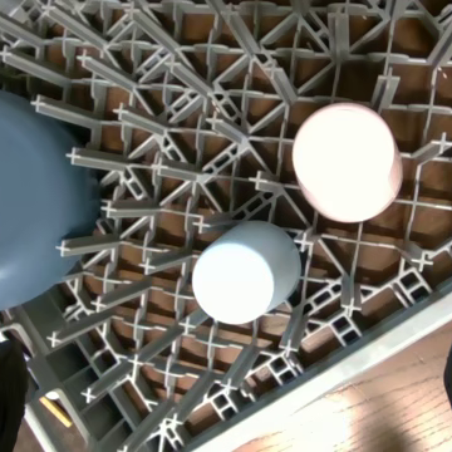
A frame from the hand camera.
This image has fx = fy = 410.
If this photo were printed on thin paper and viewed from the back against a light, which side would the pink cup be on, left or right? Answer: left
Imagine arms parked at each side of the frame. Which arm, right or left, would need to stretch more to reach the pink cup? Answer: left
